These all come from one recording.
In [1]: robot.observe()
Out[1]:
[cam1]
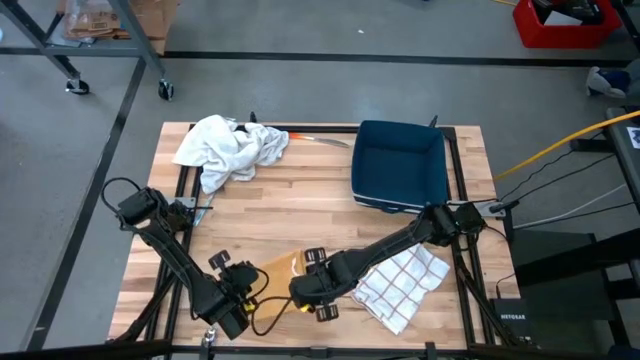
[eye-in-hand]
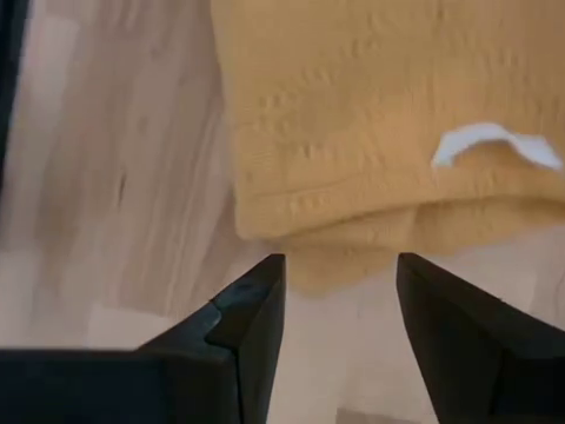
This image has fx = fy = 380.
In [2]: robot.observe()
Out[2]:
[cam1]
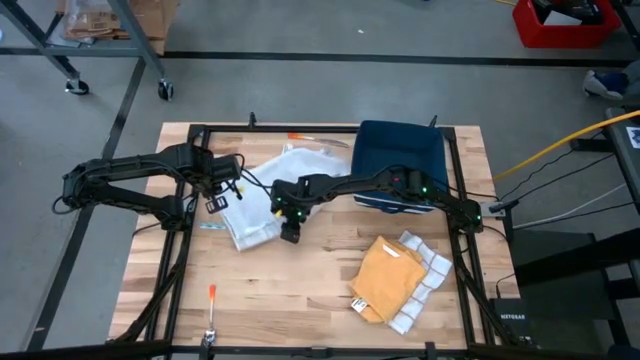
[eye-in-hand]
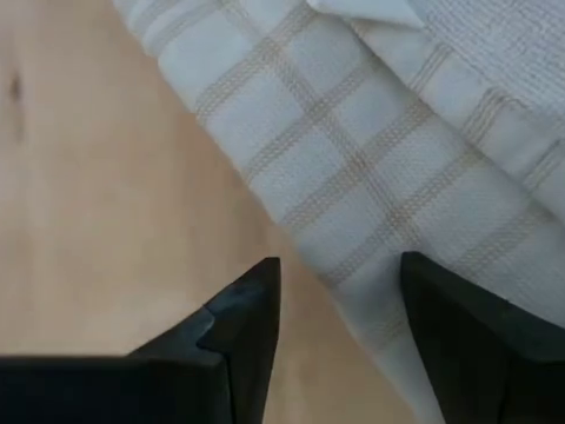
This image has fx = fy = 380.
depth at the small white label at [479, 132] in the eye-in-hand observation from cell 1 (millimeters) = 158
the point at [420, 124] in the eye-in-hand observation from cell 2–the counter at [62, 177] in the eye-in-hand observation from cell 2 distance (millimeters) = 125
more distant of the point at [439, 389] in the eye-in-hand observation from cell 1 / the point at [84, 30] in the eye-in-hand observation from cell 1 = point at [84, 30] in the eye-in-hand observation from cell 1
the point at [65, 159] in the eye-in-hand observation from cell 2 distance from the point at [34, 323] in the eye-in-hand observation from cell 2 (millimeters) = 64
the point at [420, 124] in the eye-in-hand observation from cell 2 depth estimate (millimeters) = 96
